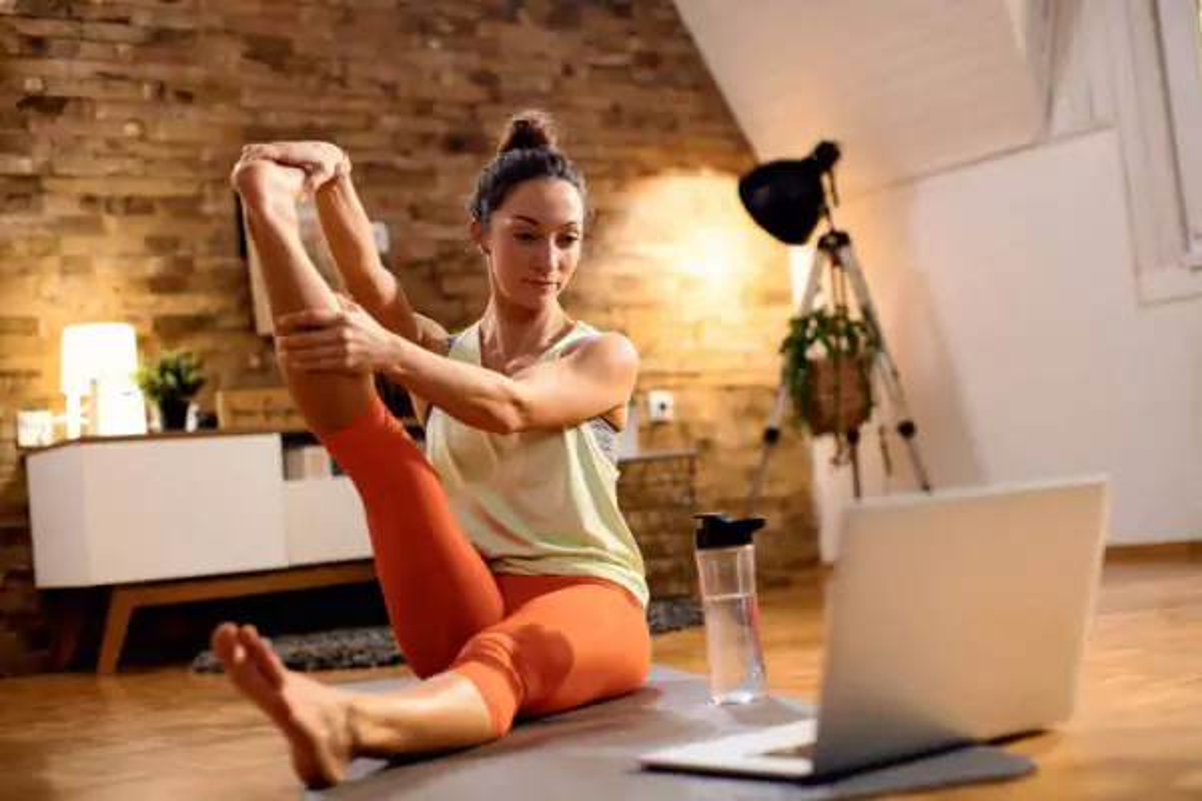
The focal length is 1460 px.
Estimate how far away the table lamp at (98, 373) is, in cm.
437.5
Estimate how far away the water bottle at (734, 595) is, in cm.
208.8
